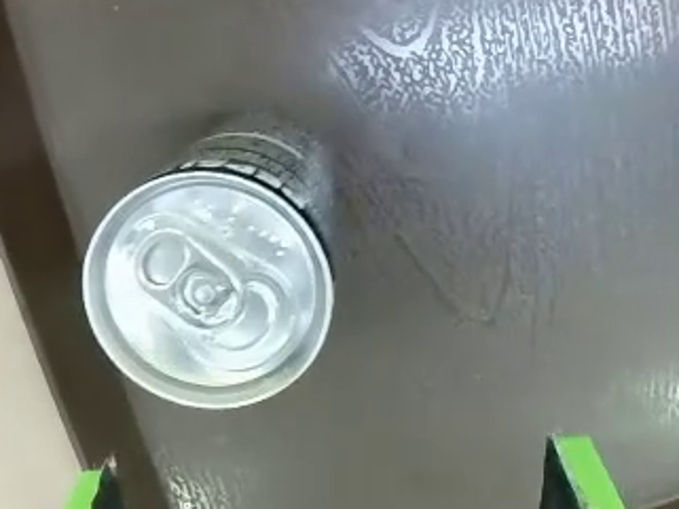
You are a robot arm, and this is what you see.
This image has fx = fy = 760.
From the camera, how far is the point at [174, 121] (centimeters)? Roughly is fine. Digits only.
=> 26
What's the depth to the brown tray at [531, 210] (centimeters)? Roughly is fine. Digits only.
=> 27
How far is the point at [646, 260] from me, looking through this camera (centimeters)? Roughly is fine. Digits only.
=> 28
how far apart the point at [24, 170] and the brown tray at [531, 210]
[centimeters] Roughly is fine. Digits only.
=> 18
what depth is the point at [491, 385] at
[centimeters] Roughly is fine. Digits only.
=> 29
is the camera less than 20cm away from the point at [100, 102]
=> no
